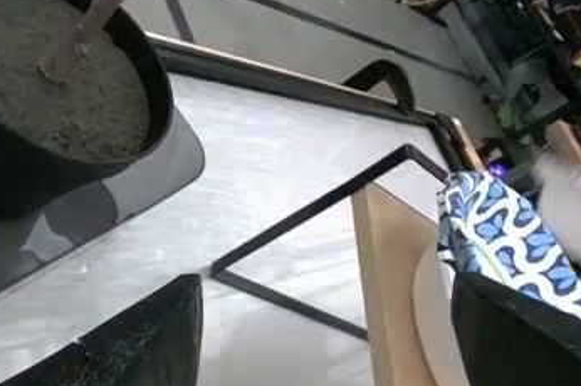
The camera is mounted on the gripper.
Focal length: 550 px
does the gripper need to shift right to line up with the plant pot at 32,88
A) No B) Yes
A
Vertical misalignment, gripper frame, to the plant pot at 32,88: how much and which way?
up 2.0 centimeters
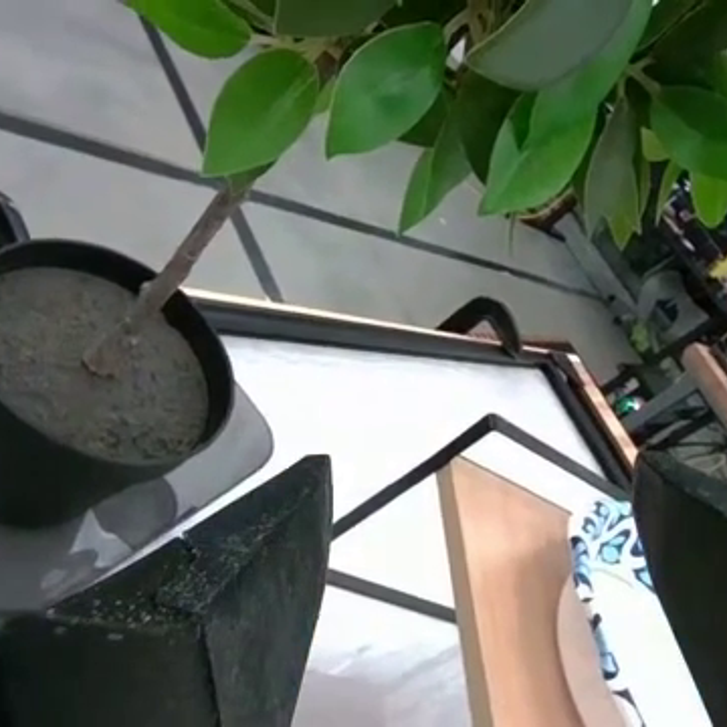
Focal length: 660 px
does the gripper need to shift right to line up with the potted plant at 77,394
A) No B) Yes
A
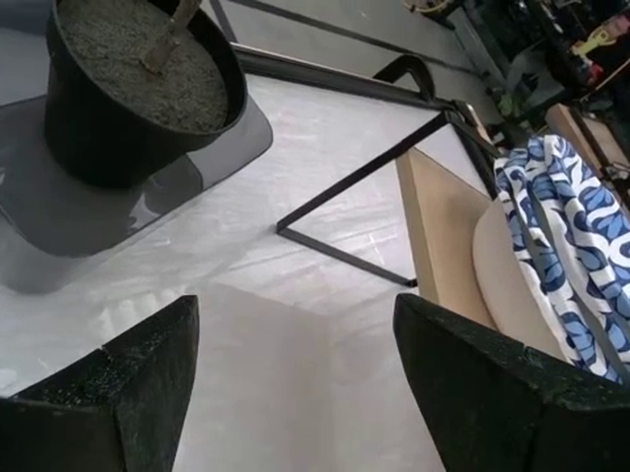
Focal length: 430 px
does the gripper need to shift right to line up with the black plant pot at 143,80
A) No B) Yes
A
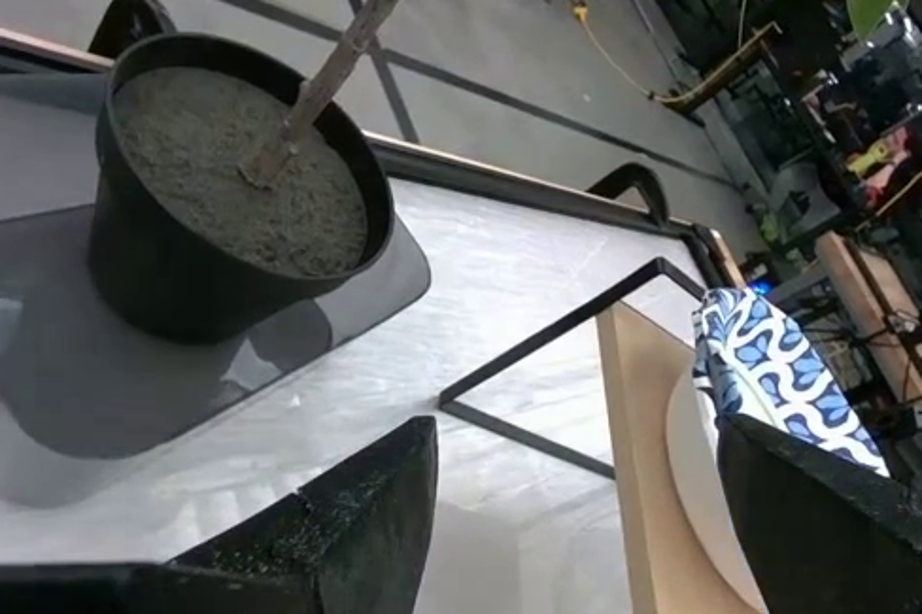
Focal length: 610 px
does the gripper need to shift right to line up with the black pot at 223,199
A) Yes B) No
B
